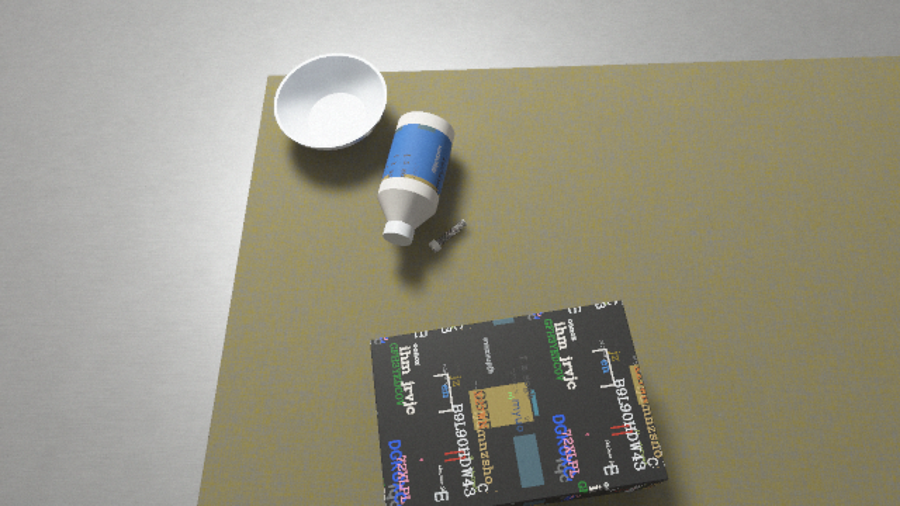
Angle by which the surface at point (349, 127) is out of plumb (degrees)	88
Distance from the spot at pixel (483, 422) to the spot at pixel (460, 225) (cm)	22.7
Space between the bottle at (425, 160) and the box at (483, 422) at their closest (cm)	11.0
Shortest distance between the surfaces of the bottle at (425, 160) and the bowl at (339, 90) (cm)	2.1
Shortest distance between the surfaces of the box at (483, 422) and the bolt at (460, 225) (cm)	10.6
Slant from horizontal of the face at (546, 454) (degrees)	0
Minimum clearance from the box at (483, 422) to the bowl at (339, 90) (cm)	23.4
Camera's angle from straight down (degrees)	24
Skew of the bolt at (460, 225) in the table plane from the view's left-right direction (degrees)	40
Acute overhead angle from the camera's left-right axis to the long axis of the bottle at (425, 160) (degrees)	78
